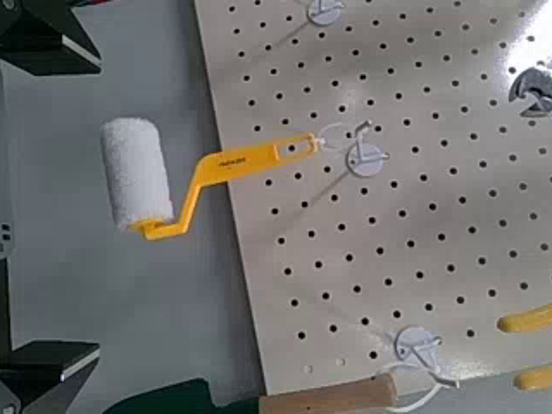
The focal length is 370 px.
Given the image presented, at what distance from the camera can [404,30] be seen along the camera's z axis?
0.41 meters

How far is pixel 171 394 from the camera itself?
1.170 feet

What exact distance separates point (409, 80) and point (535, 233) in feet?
0.65

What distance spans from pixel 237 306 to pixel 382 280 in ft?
0.47

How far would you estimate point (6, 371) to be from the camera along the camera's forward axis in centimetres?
10.3

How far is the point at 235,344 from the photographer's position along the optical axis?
0.37 m

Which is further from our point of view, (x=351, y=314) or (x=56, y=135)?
(x=56, y=135)

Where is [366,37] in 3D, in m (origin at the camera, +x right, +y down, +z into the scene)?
(0.100, -0.188, 0.411)

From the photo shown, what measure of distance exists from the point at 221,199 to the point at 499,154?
0.29 meters

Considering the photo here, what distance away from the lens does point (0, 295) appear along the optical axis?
0.40m

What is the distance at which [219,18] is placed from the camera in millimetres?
435

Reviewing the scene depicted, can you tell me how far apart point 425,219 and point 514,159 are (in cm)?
11.3

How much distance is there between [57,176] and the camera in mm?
424

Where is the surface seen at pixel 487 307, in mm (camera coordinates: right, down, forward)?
(193, 92, 335)

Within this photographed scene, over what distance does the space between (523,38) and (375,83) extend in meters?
0.17

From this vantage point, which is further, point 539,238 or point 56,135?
point 56,135

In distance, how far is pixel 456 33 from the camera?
0.40 metres

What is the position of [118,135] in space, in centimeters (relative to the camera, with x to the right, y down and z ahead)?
(-11.4, -5.2, 27.0)

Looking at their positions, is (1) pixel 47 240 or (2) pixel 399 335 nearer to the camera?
(2) pixel 399 335

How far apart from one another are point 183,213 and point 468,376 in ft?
0.93

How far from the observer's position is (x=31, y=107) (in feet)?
1.46
